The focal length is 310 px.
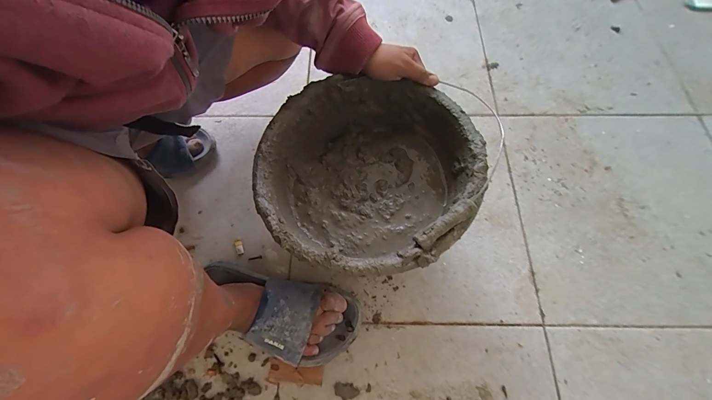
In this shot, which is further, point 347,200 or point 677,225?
point 677,225

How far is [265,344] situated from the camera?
44.2 cm

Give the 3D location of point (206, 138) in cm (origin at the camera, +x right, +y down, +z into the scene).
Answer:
(-29.2, -12.0, 60.5)

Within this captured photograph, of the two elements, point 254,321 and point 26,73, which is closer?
point 26,73

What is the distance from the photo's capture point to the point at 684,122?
61.2cm

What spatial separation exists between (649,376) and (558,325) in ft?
0.431

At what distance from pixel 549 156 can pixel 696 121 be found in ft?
1.015

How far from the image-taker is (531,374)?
45.1cm

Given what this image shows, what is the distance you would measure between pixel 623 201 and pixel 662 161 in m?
0.123

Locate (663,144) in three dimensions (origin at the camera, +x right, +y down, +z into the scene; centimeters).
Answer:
(58.8, -10.7, 59.4)

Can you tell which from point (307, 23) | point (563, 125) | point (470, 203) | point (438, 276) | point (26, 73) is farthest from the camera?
point (563, 125)

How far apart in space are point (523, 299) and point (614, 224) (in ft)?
0.717

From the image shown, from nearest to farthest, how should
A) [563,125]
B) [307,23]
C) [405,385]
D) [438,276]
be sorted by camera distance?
[307,23] < [405,385] < [438,276] < [563,125]

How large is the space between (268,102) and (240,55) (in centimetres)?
21.0

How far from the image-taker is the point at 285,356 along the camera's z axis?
0.440 meters

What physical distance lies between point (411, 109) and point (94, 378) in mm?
431

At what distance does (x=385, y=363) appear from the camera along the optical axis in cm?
46.4

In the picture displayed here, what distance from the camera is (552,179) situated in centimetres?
57.8

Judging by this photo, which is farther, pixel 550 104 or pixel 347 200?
pixel 550 104

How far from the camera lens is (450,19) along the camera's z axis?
75.0cm

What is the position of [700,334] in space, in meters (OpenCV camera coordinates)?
(0.511, 0.200, 0.461)

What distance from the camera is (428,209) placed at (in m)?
0.436

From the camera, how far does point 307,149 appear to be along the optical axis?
1.550 feet
